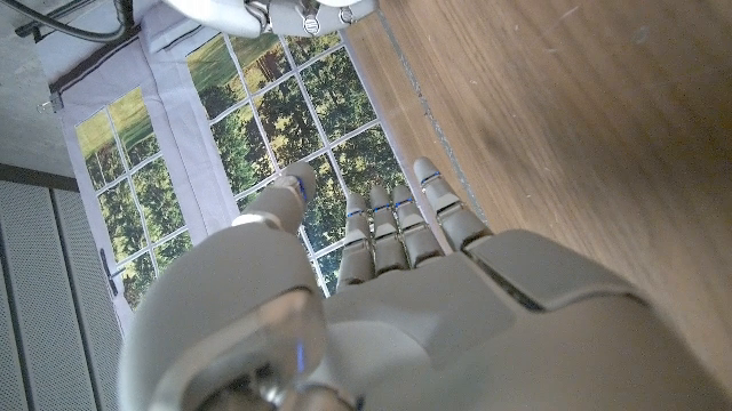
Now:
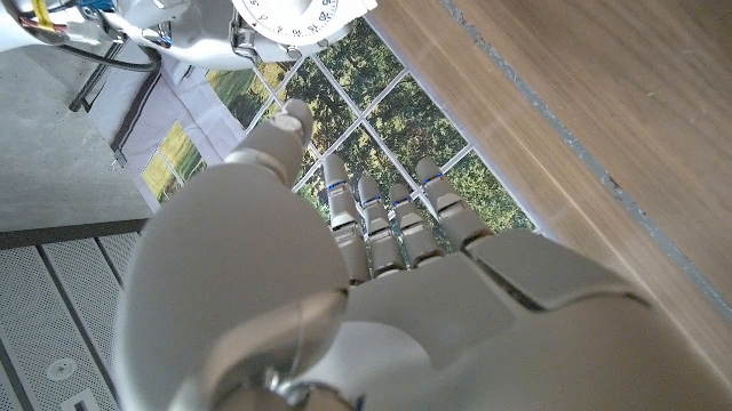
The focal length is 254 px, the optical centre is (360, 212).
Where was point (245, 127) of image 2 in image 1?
[211, 117]
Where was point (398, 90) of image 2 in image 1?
[367, 135]
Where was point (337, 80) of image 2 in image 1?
[315, 107]
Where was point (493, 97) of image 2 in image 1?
[436, 166]
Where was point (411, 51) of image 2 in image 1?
[384, 107]
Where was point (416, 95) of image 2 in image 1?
[381, 145]
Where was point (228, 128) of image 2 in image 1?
[192, 112]
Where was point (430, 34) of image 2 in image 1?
[398, 97]
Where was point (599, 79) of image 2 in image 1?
[500, 173]
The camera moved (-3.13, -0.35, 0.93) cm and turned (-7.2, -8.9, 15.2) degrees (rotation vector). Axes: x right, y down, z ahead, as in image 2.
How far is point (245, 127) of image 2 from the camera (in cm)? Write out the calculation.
Same point in image 1: (211, 117)
Lens distortion: small, but non-square pixels can throw off triangulation
Depth ≈ 66.4 cm
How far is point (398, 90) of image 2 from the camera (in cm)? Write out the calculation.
Same point in image 1: (367, 135)
Lens distortion: small, but non-square pixels can throw off triangulation
Depth ≈ 54.5 cm
